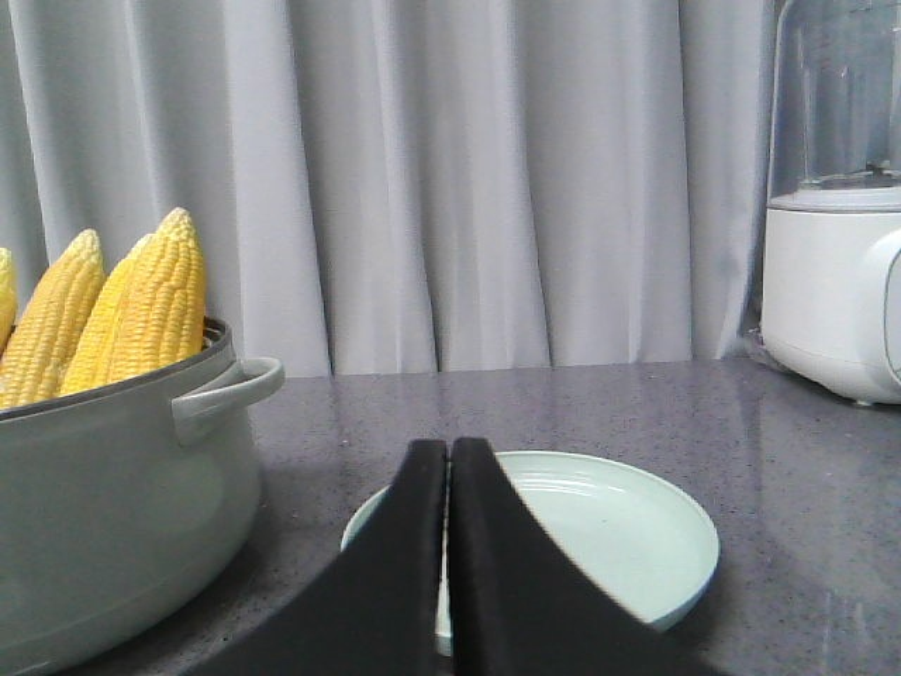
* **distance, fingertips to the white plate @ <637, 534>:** 31.2cm.
